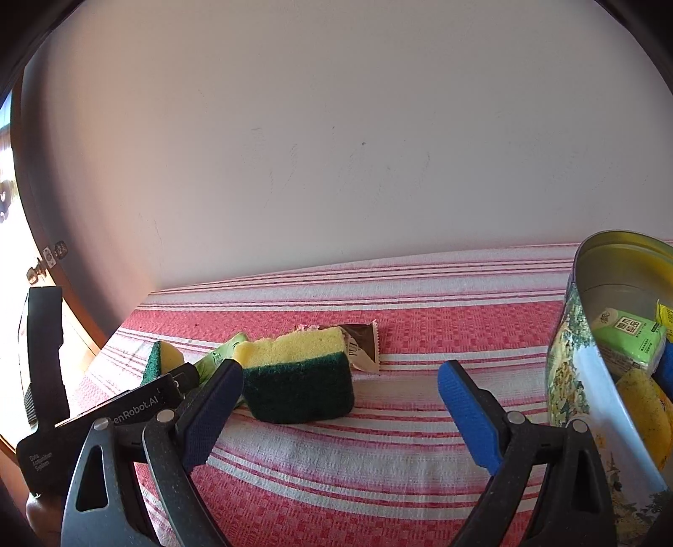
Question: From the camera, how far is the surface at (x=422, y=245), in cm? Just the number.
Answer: 30

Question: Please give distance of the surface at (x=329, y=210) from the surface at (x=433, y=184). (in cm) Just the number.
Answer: 12

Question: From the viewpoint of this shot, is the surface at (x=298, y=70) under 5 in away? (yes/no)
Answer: no

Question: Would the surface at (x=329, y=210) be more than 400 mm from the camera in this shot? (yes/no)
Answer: no

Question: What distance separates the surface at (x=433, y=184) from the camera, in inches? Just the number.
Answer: 10

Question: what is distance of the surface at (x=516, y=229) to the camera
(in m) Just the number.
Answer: 0.26

